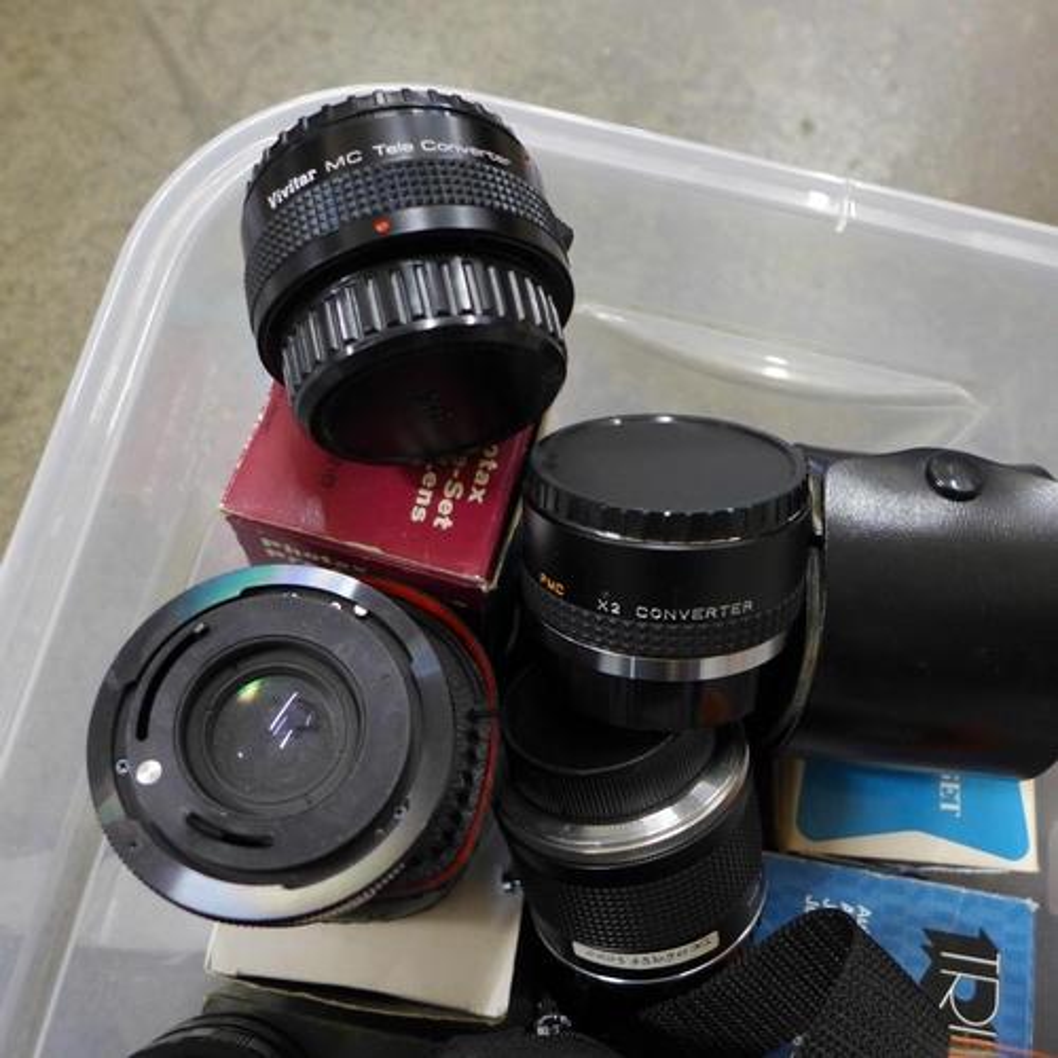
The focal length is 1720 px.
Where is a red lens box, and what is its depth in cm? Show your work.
Location: (377, 511)
Opposite edges: (229, 485), (511, 532)
Size in the image = sqrt((511 - 229)**2 + (532 - 485)**2) = 286 px
Real size ~ 6.2 cm
Depth = focal length * real size / size in the image = 1720 * 6.2 / 286 = 37.3 cm
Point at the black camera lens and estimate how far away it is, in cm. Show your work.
Location: (297, 748)
Opposite edges: (89, 760), (491, 739)
Size in the image = sqrt((491 - 89)**2 + (760 - 739)**2) = 403 px
Real size ~ 7.8 cm
Depth = focal length * real size / size in the image = 1720 * 7.8 / 403 = 33.3 cm
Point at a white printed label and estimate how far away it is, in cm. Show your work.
Location: (650, 957)
Opposite edges: (580, 957), (718, 946)
Size in the image = sqrt((718 - 580)**2 + (957 - 946)**2) = 138 px
Real size ~ 3.0 cm
Depth = focal length * real size / size in the image = 1720 * 3.0 / 138 = 37.4 cm
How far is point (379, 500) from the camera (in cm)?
37.7
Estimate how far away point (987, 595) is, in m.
0.358
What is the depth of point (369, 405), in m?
0.358
